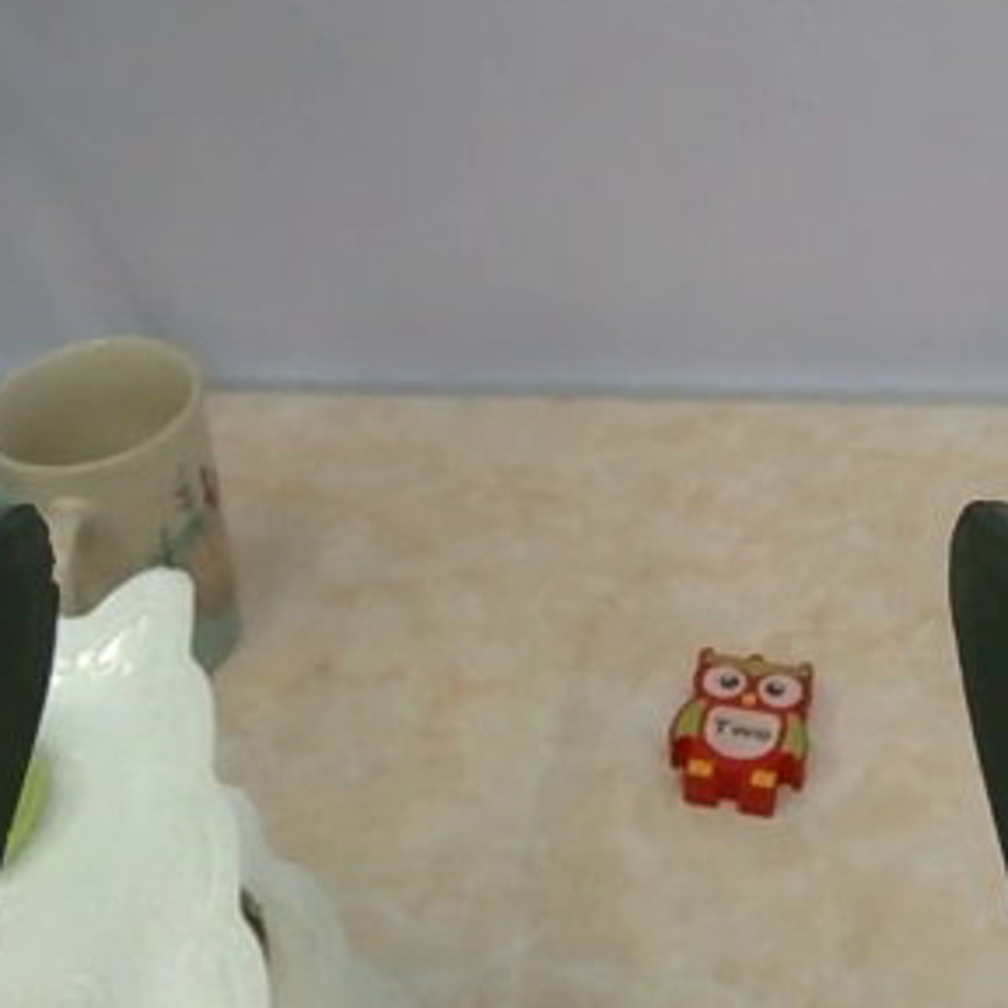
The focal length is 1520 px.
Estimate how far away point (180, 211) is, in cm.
84.0
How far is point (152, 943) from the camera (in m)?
0.273
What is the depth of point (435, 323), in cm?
85.9
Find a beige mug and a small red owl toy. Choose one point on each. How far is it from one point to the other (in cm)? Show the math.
Beige mug: pixel (99, 407), depth ≈ 66.0 cm
Small red owl toy: pixel (740, 729), depth ≈ 61.1 cm
Offset in the image plane ≈ 30.1 cm
Depth offset = 66.0 - 61.1 = 4.9 cm
Straight-line distance = sqrt(offset in the image plane^2 + depth offset^2) = sqrt(30.1^2 + 4.9^2) = 30.5 cm
